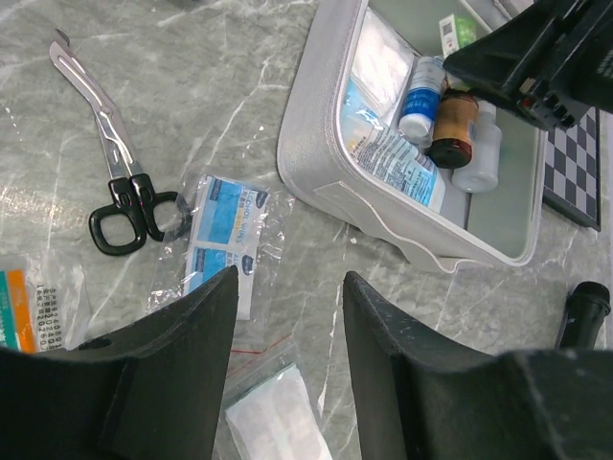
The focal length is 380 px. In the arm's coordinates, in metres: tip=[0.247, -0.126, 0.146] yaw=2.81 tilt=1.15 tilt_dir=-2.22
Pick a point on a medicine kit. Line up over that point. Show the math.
Medicine kit: at (488, 229)
Spot straight below the gripper: (186, 283)
Error right in the image ~ 0.301 m
Error up in the image ~ 0.063 m
Image right, in the arm's axes = (cos(yaw), sin(yaw)) = (cos(2.81), sin(2.81)) = (-0.946, 0.326)
Image up, in the arm's axes = (-sin(yaw), cos(yaw)) = (-0.326, -0.946)
Move = error right * image right + error up * image up = 0.301 * (-0.946, 0.326) + 0.063 * (-0.326, -0.946) = (-0.305, 0.039) m
New position = tip + move = (0.247, -0.126) + (-0.305, 0.039) = (-0.058, -0.087) m
Length of the move = sqrt((-0.305)**2 + 0.039**2) = 0.307 m
Already lined up (within 0.02 m)? 0.307 >= 0.02, so no
